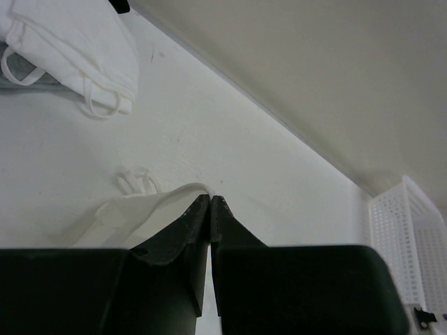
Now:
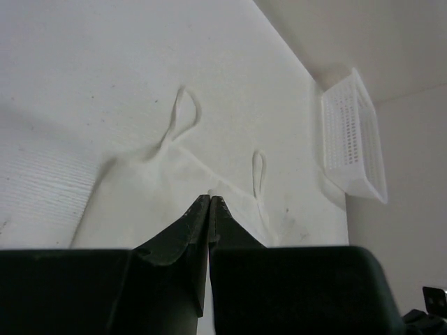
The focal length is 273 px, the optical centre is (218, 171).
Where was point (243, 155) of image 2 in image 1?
hidden
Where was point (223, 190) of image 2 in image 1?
out of view
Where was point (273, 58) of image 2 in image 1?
[303, 178]
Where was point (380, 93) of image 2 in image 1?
[446, 198]
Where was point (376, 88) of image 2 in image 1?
[439, 194]
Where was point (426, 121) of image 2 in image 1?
out of view
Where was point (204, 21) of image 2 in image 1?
[217, 165]
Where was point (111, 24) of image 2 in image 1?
[107, 202]
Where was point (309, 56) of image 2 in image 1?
[350, 164]
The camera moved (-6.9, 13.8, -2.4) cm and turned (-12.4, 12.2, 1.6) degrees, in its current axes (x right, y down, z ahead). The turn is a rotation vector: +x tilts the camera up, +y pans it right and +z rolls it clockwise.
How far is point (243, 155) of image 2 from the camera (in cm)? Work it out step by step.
Same point in image 1: hidden, so can't triangulate
Depth by eye: about 44.8 cm
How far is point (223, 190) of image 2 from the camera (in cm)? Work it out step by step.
Same point in image 1: out of view, so can't triangulate
Depth by eye: about 39.4 cm
